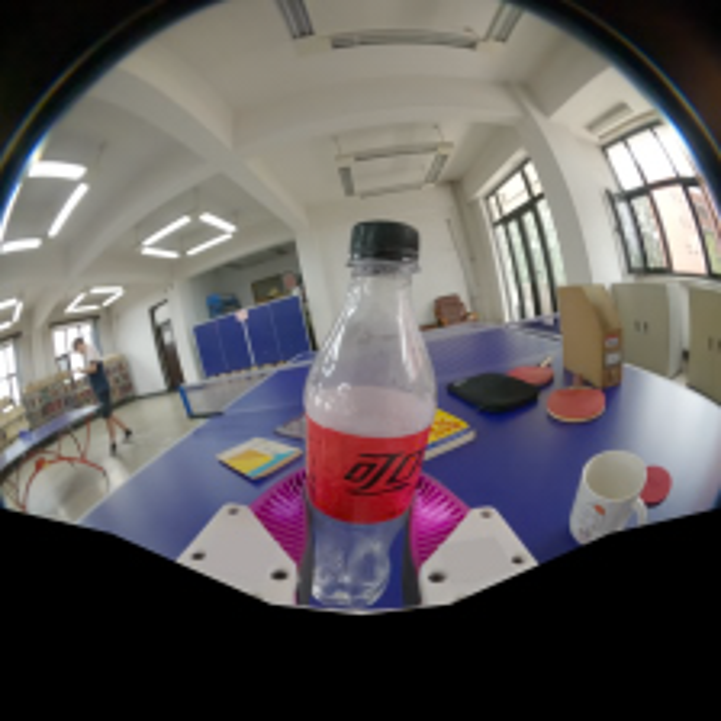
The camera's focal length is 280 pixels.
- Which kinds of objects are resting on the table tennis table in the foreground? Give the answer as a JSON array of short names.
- ["bottle", "mug", "table tennis paddles", "black case", "books", "brown file holder"]
- How far away from the viewer does the blue worktop at (194, 484) sit? No need to be exact. Reply in plain English.
- About 0.5 m.
- From the camera's point of view, is the surface at (490, 178) more than 2 m away? Reply YES or NO.
- YES.
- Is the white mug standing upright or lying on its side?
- The white mug is standing upright.
- Can you tell how much farther the camera is from the surface at (262, 291) than from the surface at (236, 149)? No need to be exact. Reply in plain English.
- Around 6.3 m deeper.
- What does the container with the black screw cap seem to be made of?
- Clear plastic
